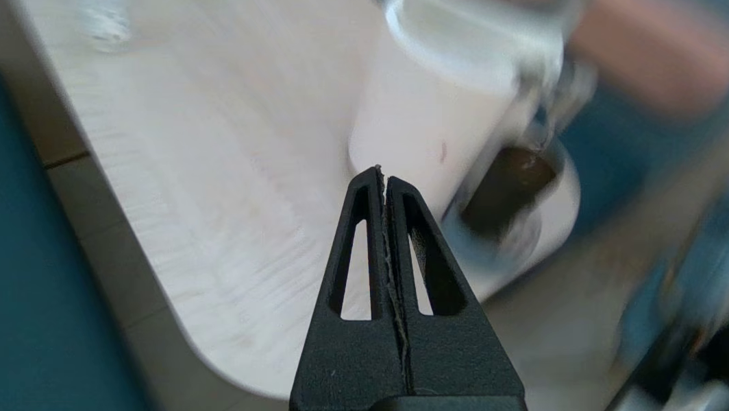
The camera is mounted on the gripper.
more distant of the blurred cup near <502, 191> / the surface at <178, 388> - The surface at <178, 388>.
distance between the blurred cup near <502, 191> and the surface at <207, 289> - 353 mm.
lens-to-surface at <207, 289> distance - 503 mm.
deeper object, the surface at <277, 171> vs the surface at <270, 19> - The surface at <270, 19>.
